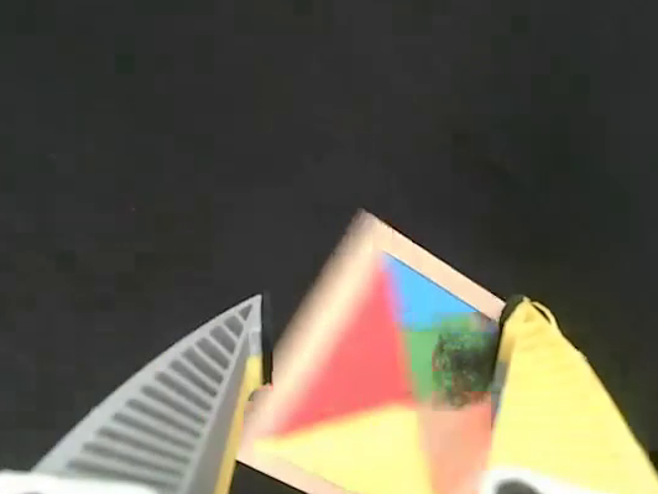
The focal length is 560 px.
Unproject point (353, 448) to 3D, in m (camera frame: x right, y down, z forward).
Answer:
(0.011, 0.091, 0.260)

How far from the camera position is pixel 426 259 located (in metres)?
0.243

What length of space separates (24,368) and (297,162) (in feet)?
0.447

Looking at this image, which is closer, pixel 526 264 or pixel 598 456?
pixel 598 456

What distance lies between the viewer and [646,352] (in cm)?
27.9

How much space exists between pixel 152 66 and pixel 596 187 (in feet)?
0.633

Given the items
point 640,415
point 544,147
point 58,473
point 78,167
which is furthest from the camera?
point 640,415

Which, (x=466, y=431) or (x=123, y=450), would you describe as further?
(x=466, y=431)

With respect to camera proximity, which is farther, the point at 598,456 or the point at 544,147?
the point at 544,147

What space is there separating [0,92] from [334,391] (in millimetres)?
178

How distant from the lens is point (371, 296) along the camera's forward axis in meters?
0.243

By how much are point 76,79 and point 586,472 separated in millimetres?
195

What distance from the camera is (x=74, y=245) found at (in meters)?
0.213

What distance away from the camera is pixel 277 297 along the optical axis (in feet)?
0.771

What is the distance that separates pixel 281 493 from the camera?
0.852ft

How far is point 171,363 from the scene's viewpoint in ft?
0.342

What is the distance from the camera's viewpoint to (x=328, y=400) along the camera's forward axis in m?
0.252

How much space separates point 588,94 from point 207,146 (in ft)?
0.526

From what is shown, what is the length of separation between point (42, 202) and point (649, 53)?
0.253m

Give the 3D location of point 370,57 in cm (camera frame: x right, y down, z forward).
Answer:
(1.6, -7.4, 22.0)

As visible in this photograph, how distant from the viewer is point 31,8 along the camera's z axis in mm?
189

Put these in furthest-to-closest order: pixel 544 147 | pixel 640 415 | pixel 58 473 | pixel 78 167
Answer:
pixel 640 415, pixel 544 147, pixel 78 167, pixel 58 473

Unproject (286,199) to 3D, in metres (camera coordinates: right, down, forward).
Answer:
(-0.017, -0.019, 0.226)
